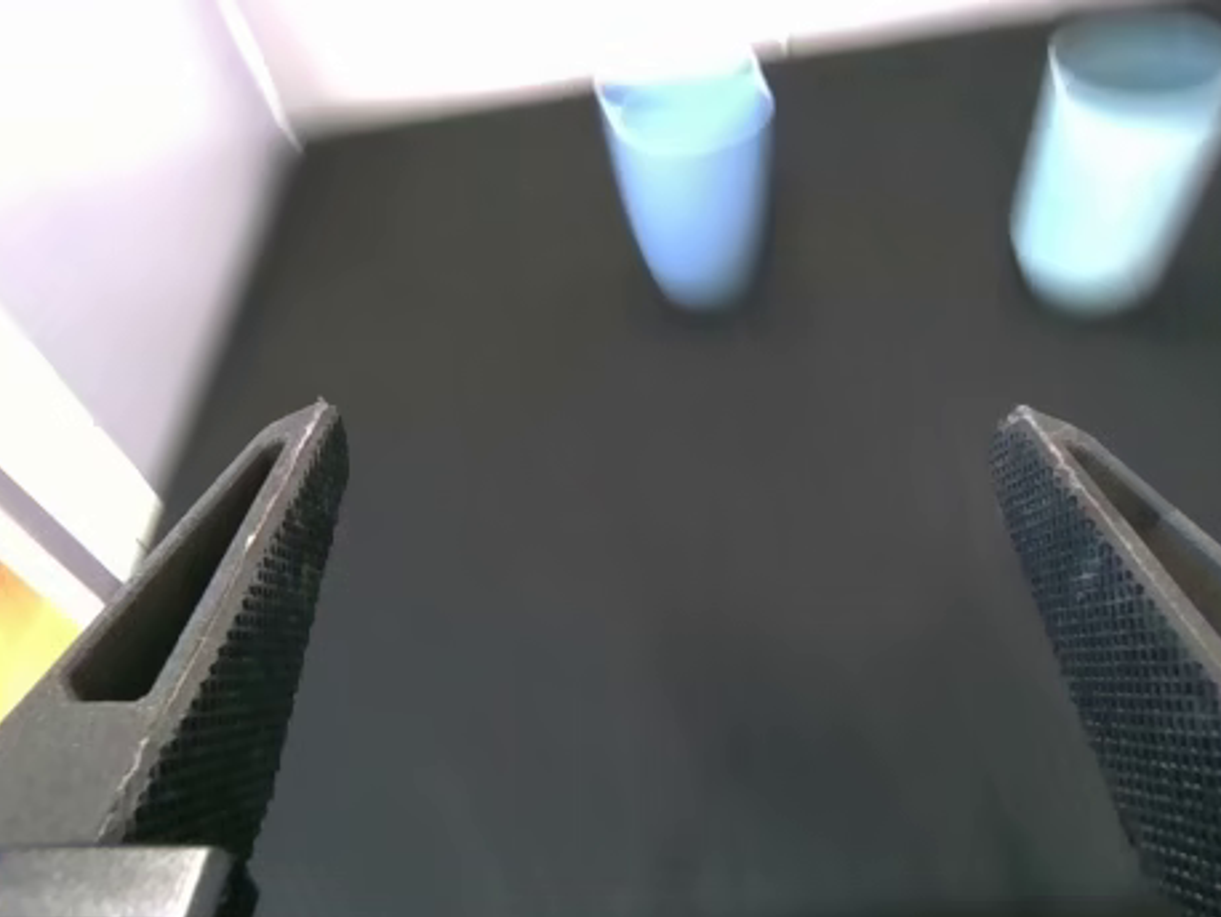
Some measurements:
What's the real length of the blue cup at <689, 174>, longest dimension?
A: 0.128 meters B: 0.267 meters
A: 0.128 meters
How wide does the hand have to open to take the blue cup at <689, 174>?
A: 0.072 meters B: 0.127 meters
A: 0.072 meters
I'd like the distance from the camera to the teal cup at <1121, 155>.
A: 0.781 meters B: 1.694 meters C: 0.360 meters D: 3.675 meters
C: 0.360 meters
